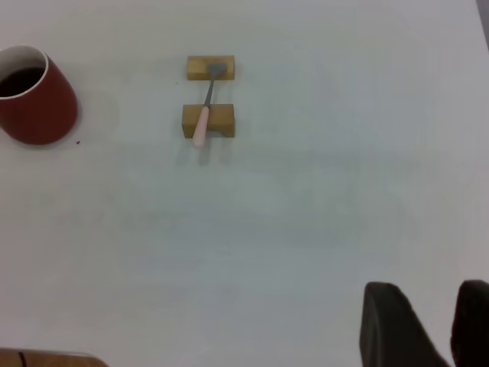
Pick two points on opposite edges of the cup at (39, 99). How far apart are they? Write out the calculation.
Physical span ≈ 10.6 cm
Edges: (39, 50), (39, 144)
Span in pixels = 144 - 50 = 94 px
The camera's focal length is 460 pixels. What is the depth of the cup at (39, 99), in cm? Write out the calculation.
Distance = focal length × physical span / span in pixels = 460 × 10.6 / 94 = 51.9 cm
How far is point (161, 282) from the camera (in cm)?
47.9
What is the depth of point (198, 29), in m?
0.642
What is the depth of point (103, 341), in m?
0.453
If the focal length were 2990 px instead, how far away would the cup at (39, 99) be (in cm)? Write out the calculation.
Distance = focal length × physical span / span in pixels = 2990 × 10.6 / 94 = 337.2 cm
